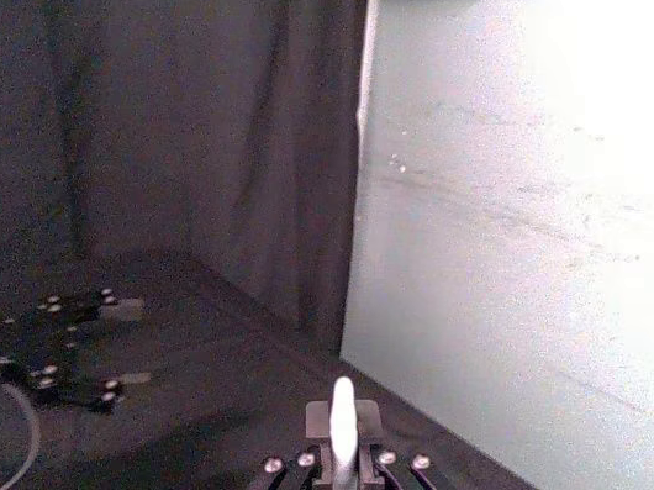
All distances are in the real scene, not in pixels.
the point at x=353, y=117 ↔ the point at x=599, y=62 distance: 37.1 centimetres
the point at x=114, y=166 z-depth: 72.4 centimetres
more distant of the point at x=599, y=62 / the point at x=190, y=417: The point at x=599, y=62
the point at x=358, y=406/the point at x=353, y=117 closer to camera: The point at x=358, y=406
